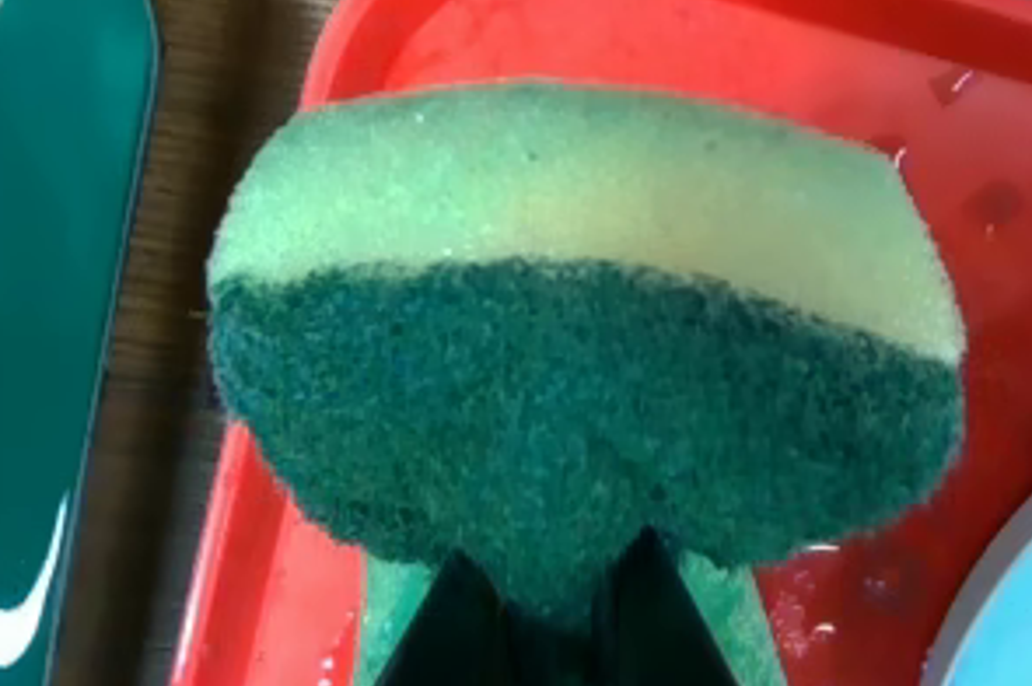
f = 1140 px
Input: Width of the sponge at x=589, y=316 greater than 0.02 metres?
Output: yes
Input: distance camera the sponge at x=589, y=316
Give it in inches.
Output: about 3.1 inches
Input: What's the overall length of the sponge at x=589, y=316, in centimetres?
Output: about 5.7 centimetres
